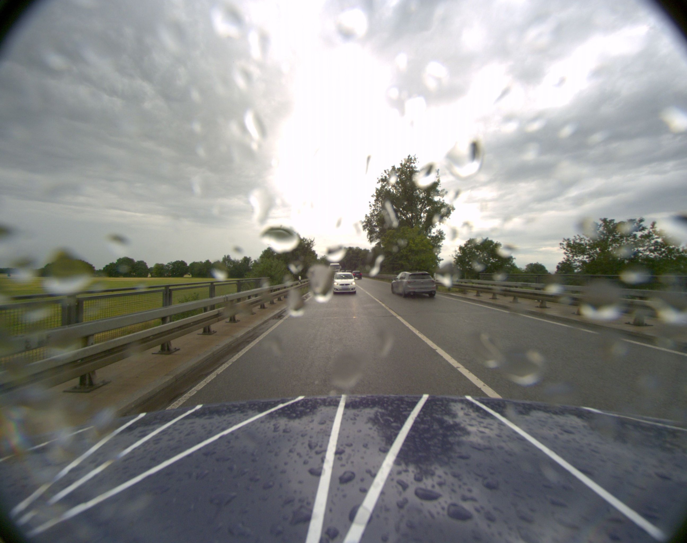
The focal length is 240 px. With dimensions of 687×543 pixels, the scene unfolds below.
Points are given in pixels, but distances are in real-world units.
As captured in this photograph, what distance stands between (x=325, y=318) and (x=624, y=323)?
8.62 metres

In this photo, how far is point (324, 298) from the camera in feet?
49.6

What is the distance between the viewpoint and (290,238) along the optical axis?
41.4m

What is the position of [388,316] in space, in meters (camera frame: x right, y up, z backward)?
(1.63, -1.60, -9.00)

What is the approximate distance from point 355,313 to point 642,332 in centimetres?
755

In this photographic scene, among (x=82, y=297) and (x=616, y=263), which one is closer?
(x=616, y=263)

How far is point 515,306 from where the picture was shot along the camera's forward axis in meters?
9.55

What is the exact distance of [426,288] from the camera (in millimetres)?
11317

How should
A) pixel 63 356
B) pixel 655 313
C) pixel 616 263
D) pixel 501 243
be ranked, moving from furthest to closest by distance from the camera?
pixel 501 243 → pixel 616 263 → pixel 655 313 → pixel 63 356

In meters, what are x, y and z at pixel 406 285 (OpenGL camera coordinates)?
(3.24, -0.62, -12.62)

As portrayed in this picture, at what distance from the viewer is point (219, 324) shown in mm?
5917

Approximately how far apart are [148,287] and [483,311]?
3854 inches

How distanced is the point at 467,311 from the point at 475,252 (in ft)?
139

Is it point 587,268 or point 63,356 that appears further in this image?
point 587,268

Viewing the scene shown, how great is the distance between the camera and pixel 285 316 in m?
9.27

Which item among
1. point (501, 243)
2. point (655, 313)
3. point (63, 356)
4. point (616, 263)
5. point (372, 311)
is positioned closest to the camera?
point (63, 356)

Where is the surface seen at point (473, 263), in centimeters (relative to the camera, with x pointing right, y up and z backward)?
(2492, 204, -4664)

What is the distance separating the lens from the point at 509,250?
47.1m

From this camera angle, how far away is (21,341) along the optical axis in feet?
57.1

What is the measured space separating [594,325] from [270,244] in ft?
174

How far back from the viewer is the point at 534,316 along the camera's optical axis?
25.7 feet

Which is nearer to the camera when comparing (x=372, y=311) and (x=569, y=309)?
(x=569, y=309)

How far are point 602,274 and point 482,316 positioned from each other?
26.7 m
